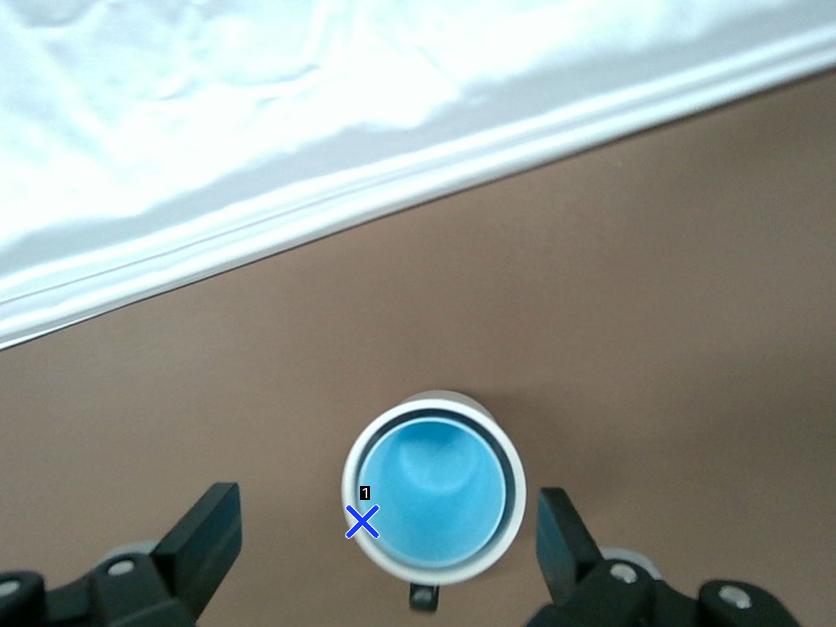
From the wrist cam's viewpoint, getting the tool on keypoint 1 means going down.
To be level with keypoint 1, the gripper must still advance 9.6 cm.
